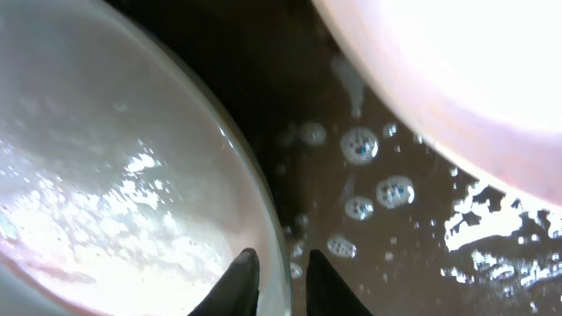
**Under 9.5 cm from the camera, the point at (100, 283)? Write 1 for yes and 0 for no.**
0

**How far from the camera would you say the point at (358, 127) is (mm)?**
86 mm.

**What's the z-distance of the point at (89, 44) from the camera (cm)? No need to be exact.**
9 cm.

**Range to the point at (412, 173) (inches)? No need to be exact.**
3 in.

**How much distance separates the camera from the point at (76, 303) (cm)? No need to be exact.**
14 cm.

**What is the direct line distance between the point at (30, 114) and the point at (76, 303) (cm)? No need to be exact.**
10 cm.

